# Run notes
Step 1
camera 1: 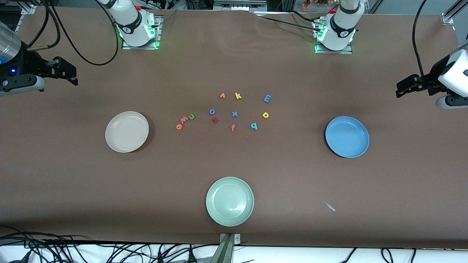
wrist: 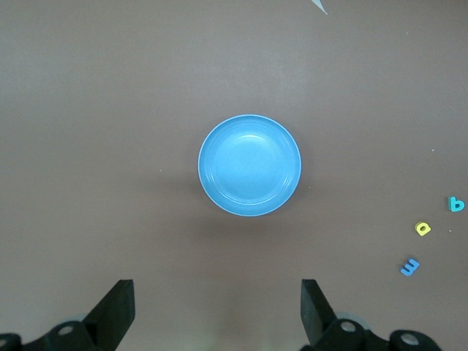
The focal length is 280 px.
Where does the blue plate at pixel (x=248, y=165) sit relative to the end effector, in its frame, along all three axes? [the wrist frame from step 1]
right by 3 cm, then up by 5 cm, then forward by 40 cm
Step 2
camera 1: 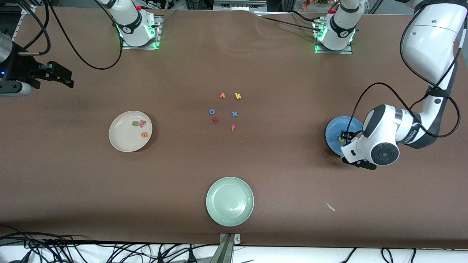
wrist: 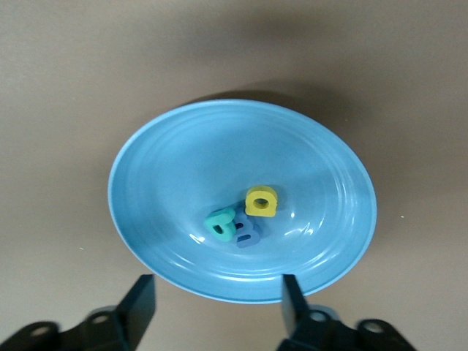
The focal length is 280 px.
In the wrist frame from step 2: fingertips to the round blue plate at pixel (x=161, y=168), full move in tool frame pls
left by 5 cm, then up by 7 cm, then forward by 5 cm
